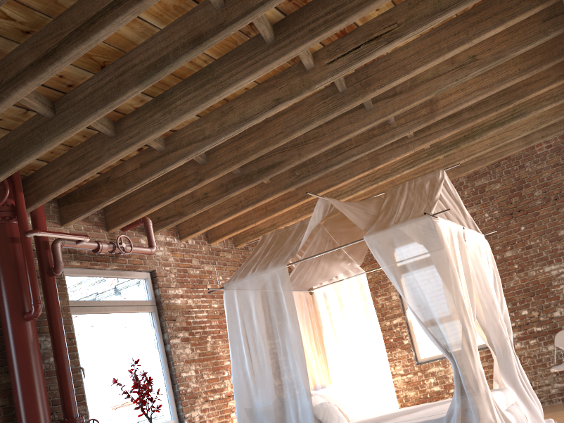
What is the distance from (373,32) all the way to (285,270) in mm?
2187

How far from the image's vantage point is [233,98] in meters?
5.47

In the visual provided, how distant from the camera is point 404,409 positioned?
20.7 feet

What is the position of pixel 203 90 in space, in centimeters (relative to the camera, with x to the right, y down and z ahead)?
(-59, -91, 489)

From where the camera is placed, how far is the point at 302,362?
546 centimetres

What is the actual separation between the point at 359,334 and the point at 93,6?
15.3 ft

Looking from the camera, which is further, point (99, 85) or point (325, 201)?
point (325, 201)

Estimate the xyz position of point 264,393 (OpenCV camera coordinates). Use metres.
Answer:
(-0.16, 1.67, 5.62)

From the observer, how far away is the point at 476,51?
18.4ft

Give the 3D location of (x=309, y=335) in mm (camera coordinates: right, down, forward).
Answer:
(334, 1473, 7294)

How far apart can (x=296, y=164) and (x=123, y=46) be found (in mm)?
2483

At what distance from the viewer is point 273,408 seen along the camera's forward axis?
18.2 ft

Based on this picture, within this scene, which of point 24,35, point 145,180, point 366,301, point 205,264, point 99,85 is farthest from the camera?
point 205,264

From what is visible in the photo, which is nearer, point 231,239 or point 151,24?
point 151,24

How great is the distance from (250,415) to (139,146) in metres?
2.60

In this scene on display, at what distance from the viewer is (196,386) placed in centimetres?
722

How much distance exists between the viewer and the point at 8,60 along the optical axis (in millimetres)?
4214

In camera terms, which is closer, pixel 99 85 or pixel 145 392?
pixel 99 85

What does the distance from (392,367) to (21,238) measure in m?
5.39

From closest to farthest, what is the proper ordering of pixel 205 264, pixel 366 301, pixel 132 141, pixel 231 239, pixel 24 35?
pixel 24 35, pixel 132 141, pixel 366 301, pixel 205 264, pixel 231 239

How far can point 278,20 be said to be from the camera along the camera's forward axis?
4591 mm

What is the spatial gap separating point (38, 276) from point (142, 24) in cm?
284

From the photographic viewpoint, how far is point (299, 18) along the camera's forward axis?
451 cm
